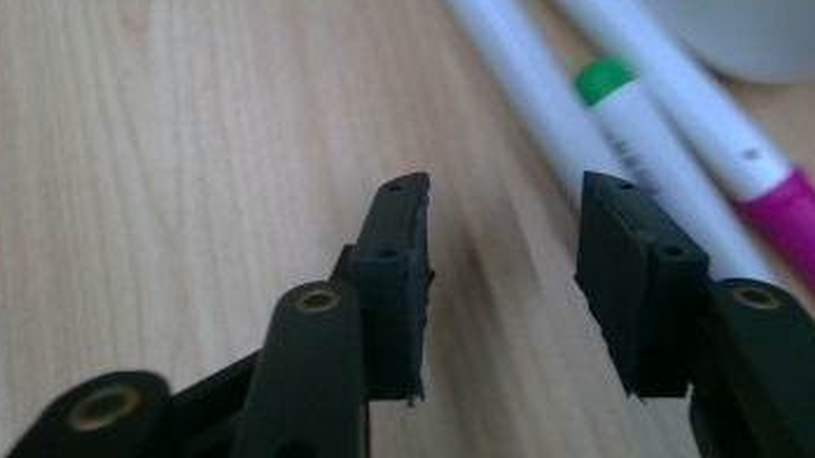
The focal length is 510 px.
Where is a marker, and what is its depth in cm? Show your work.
Pixel: (783, 206)
Opposite edges: (694, 147), (737, 108)
Apparent span = sqrt((737 - 694)**2 + (147 - 108)**2) = 58 px
Actual span ~ 1.4 cm
Depth = focal length * actual span / apparent span = 510 * 1.4 / 58 = 12.3 cm
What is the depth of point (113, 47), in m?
0.121
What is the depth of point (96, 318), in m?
0.110
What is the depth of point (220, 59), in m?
0.123
